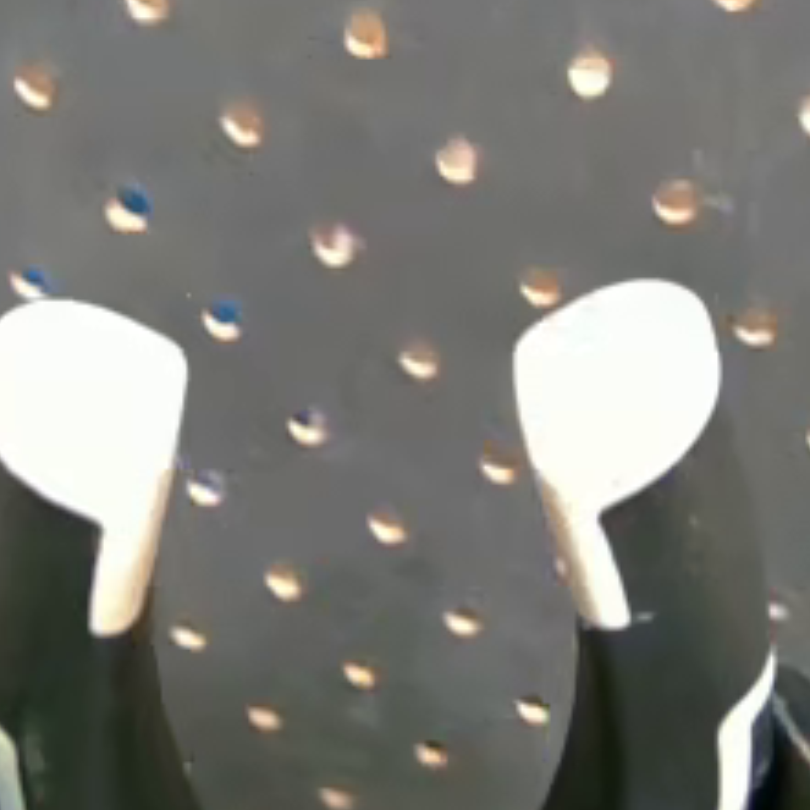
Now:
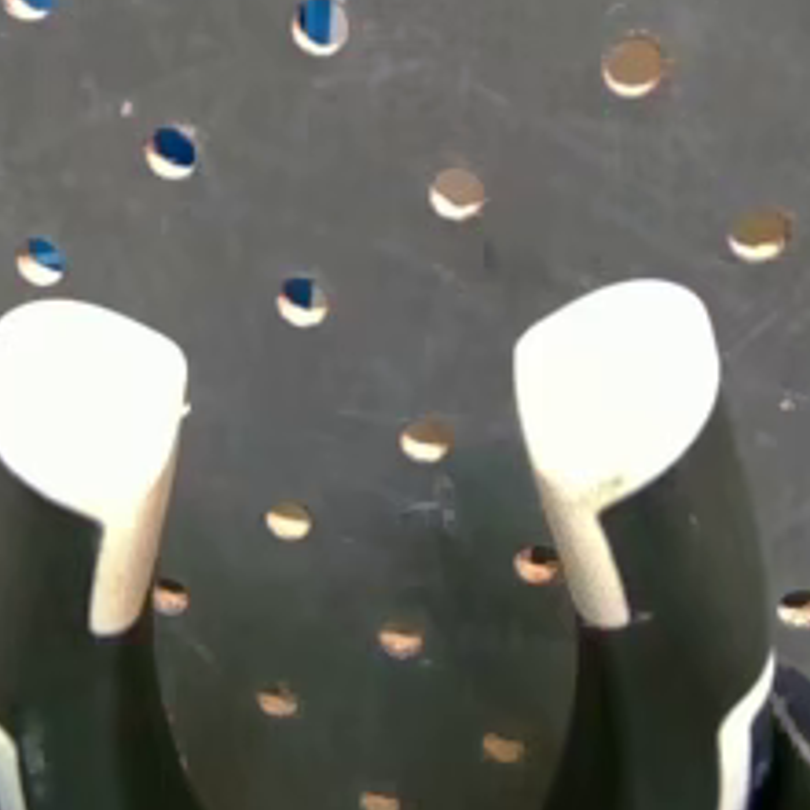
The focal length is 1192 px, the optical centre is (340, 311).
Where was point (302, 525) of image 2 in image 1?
[272, 720]
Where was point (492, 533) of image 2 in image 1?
[401, 732]
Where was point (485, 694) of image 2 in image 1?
out of view
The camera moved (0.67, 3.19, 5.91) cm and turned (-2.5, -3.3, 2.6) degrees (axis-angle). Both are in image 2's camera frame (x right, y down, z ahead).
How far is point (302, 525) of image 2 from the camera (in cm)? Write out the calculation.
Match in image 1: (272, 720)
Lens distortion: small
Without the rotation = (272, 720) rotated by (2.5, 3.3, -2.6) degrees = (358, 663)
Shift in y = 663 - 525 = 138 px
Pixels from centre = 663 - 311 = 352 px
Depth = (focal length * move down - pixels from centre * move ahead) / shift = (1192 * 3.19 - 352 * 5.91) / 138 = (3802.48 - 2080.32) / 138 = 1722.16 / 138 = 12.5 cm
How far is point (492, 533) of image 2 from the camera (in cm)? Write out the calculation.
Match in image 1: (401, 732)
Lens distortion: small
Without the rotation = (401, 732) rotated by (2.5, 3.3, -2.6) degrees = (486, 672)
Shift in y = 672 - 533 = 139 px
Pixels from centre = 672 - 311 = 361 px
Depth = (focal length * move down - pixels from centre * move ahead) / shift = (1192 * 3.19 - 361 * 5.91) / 139 = (3802.48 - 2133.51) / 139 = 1668.97 / 139 = 12.0 cm
